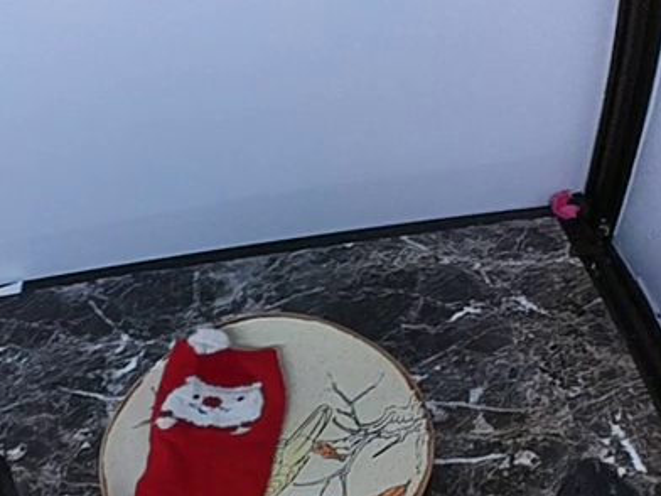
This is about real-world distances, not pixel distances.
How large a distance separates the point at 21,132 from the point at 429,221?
361mm

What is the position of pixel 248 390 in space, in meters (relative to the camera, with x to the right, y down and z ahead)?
(-0.052, 0.091, 0.360)

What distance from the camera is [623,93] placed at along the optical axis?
43.7cm

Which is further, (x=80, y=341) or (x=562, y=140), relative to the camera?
(x=562, y=140)

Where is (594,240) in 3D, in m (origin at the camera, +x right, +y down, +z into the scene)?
(0.242, -0.010, 0.494)

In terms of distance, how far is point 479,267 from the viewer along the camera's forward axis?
45.3 cm

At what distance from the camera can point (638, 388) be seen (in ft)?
1.168

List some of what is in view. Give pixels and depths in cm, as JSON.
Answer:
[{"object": "plate", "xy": [356, 471], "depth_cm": 32.3}]

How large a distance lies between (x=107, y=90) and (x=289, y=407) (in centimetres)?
26.9

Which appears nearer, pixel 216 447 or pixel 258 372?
pixel 216 447

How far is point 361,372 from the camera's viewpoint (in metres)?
0.367

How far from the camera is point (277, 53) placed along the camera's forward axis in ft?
1.340

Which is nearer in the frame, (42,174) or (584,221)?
(42,174)

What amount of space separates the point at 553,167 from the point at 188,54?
33.4 cm

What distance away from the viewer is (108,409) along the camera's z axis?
0.377m

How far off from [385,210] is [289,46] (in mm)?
175

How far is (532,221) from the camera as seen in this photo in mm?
489

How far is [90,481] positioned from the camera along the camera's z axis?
1.097 feet
